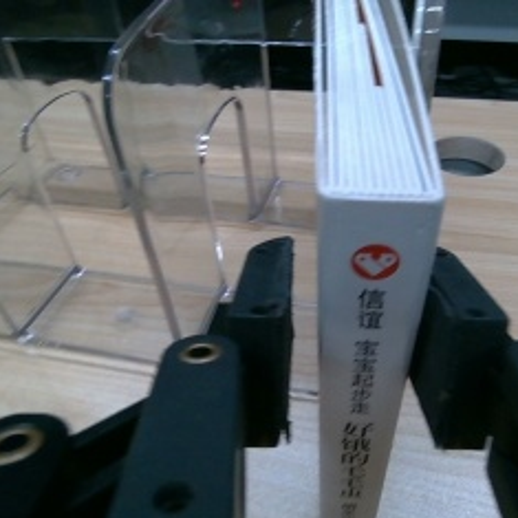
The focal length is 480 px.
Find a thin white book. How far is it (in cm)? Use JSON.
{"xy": [378, 175], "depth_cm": 6.3}
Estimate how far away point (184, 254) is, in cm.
17.8
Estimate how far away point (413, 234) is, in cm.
6.4
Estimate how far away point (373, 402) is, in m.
0.09
